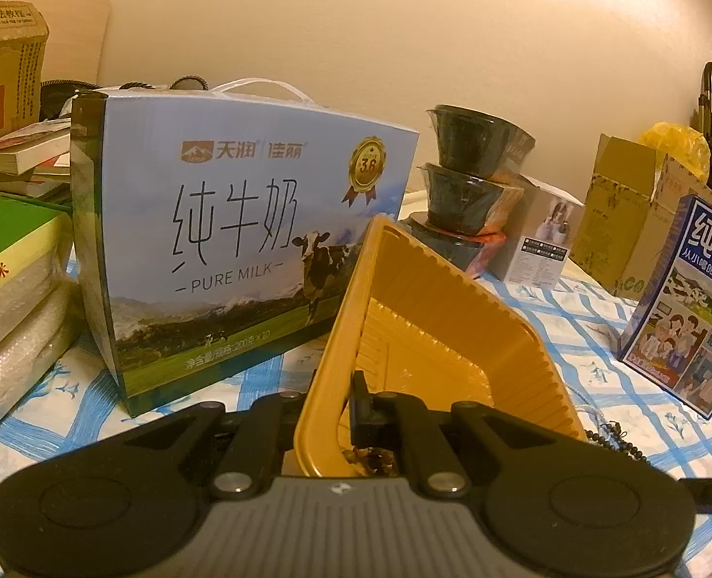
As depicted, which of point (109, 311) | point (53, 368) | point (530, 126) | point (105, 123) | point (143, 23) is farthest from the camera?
point (530, 126)

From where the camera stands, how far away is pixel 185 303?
0.673 ft

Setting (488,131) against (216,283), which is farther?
(488,131)

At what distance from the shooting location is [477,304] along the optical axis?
0.341 metres

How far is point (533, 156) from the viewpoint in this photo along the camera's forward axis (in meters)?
1.120

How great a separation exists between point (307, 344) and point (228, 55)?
0.998 meters

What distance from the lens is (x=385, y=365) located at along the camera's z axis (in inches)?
10.78

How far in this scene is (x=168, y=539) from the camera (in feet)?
0.124

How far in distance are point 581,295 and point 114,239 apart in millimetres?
791

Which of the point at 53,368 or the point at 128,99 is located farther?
the point at 53,368

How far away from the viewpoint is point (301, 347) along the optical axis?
32.4 cm

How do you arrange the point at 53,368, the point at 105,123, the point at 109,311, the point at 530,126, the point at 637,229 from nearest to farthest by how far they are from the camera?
the point at 105,123 < the point at 109,311 < the point at 53,368 < the point at 637,229 < the point at 530,126

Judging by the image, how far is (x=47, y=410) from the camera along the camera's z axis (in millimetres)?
177

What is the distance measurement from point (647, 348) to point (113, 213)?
2.114ft

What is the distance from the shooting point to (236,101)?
0.168 meters

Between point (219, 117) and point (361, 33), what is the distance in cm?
100.0

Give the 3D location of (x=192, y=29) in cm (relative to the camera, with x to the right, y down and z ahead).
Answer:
(-49.1, -80.4, 82.3)

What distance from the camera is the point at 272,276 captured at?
10.09 inches

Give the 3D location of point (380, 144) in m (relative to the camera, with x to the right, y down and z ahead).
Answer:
(0.021, -0.119, 0.282)

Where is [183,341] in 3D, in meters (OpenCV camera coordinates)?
(-0.112, 0.034, 0.217)

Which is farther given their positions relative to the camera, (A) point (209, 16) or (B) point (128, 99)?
(A) point (209, 16)

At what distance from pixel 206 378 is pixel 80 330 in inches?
5.32

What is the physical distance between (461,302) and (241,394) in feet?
0.708
